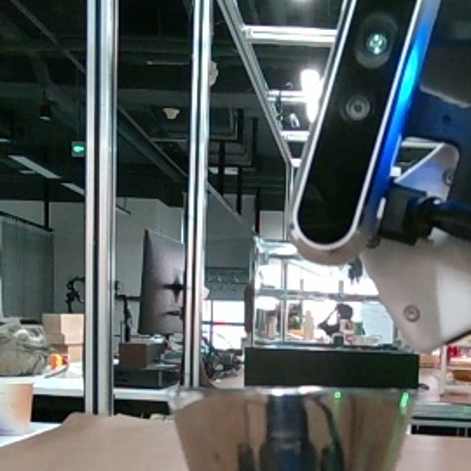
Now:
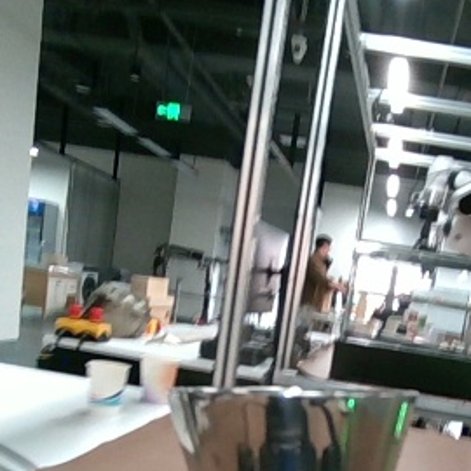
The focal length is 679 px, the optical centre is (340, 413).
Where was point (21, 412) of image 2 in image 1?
out of view
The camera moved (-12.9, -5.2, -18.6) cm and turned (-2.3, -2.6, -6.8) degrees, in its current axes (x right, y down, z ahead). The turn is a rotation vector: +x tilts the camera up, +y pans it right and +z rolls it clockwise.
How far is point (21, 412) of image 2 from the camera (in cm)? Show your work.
In image 1: out of view, so can't triangulate
Estimated depth: about 105.4 cm
